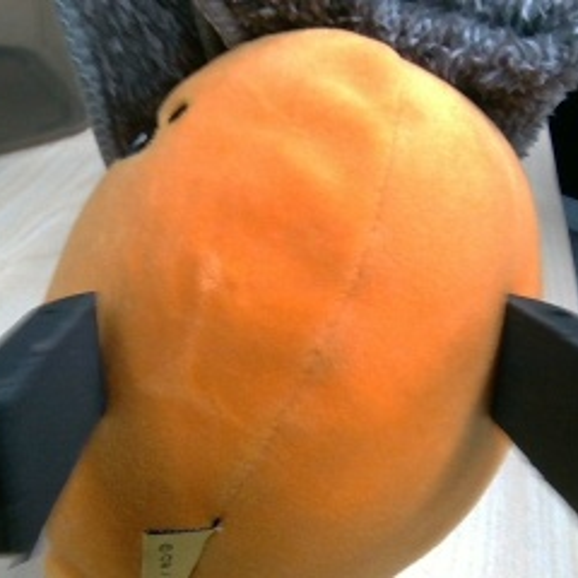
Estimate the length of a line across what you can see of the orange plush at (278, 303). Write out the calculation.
Real size ≈ 6.6 cm
Opposite edges: (99, 303), (502, 303)
Size in pixels = 502 - 99 = 403 px
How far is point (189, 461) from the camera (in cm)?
7.9
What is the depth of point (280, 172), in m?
0.08
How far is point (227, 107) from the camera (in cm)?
8.4
